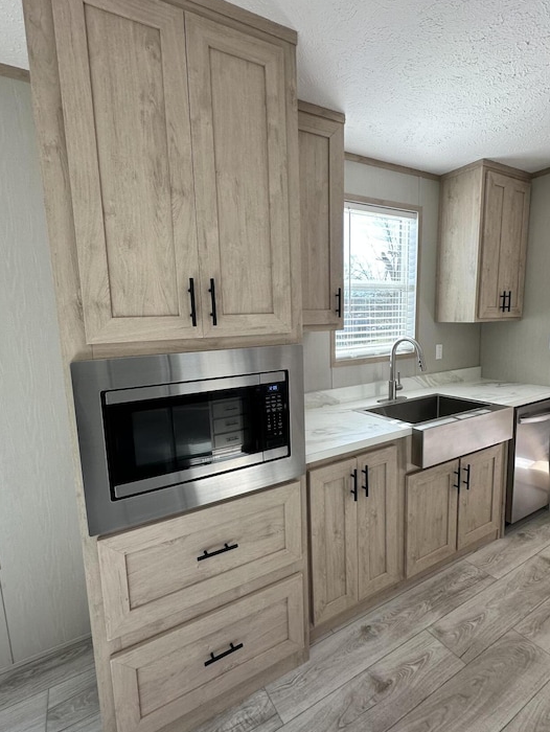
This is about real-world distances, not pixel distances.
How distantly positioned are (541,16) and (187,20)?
3.91 feet

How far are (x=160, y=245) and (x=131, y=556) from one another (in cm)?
99

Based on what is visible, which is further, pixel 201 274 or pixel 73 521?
pixel 73 521

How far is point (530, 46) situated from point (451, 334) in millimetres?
1913

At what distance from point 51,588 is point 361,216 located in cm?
272

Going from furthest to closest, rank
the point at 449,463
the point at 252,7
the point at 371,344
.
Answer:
the point at 371,344
the point at 449,463
the point at 252,7

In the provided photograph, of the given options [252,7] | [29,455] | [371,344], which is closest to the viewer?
[252,7]

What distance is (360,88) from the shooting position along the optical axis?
164 centimetres

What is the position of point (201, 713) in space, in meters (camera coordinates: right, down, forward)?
(-0.28, 1.31, 1.39)

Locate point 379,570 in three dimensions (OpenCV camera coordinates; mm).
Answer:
(538, 1056, 1896)

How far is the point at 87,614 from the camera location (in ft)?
5.89

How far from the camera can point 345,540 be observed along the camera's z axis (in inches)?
68.2

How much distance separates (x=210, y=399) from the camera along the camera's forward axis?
4.18 feet

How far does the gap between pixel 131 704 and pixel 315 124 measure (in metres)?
2.41

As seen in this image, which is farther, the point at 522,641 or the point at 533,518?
the point at 533,518

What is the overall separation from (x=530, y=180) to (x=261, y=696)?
3.60 metres

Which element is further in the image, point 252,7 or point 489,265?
point 489,265

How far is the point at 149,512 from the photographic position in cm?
118

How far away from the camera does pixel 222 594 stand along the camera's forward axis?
136 centimetres

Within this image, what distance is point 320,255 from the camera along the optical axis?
1787mm

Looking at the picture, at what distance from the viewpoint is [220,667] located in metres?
1.38

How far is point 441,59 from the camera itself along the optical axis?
1.46 metres

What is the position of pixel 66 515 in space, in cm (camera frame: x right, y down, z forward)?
(-97, 69, 170)
